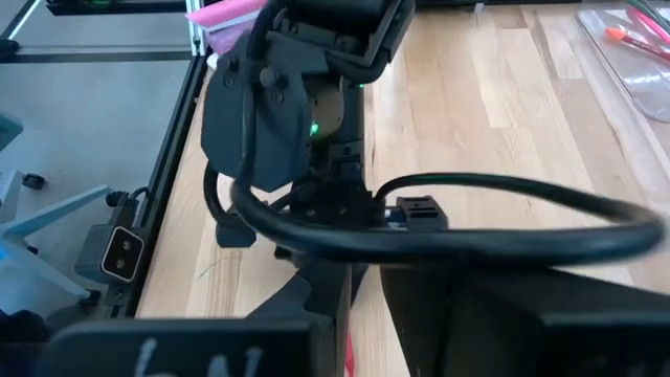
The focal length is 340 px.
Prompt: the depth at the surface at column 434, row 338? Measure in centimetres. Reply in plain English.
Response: The surface at column 434, row 338 is at a depth of 6.4 centimetres.

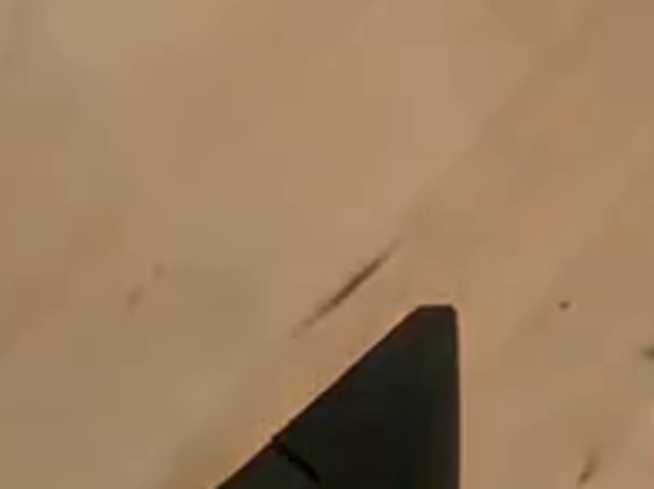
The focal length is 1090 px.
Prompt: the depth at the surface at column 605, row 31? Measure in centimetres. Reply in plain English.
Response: The surface at column 605, row 31 is at a depth of 30.2 centimetres.

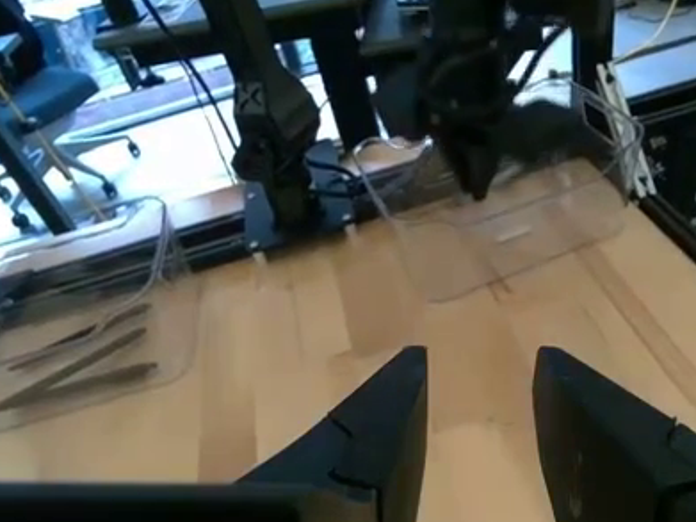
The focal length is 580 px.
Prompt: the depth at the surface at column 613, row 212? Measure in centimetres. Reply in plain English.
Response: The surface at column 613, row 212 is at a depth of 57.9 centimetres.

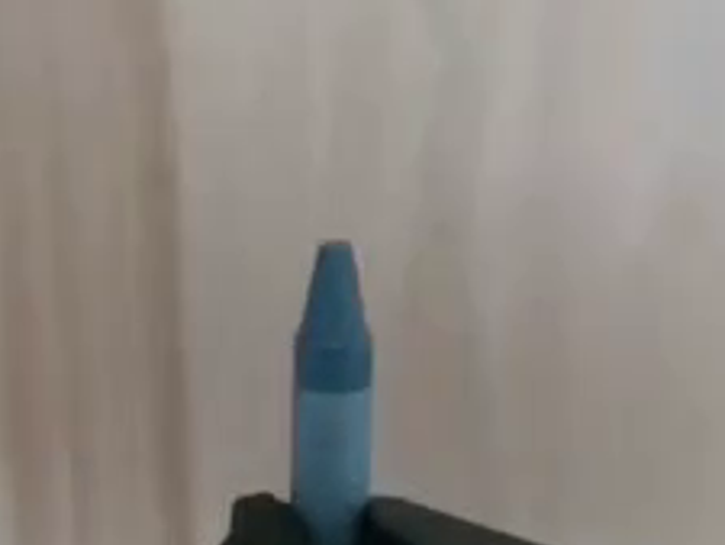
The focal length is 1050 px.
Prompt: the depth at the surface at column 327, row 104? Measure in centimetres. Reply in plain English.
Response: The surface at column 327, row 104 is at a depth of 12.8 centimetres.

